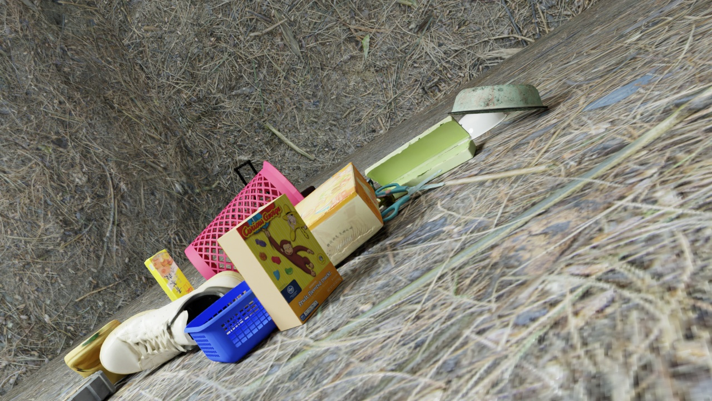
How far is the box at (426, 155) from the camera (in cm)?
88.5
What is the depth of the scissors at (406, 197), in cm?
79.2
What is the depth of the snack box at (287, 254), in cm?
58.9
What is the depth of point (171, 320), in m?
0.713
